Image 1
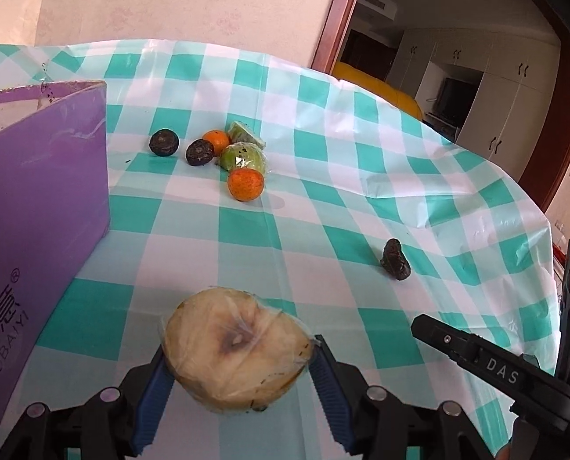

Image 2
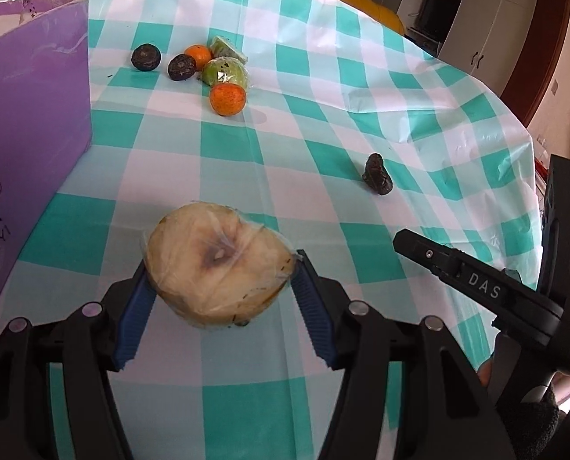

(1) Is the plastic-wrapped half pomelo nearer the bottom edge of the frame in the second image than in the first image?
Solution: no
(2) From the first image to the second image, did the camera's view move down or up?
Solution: down
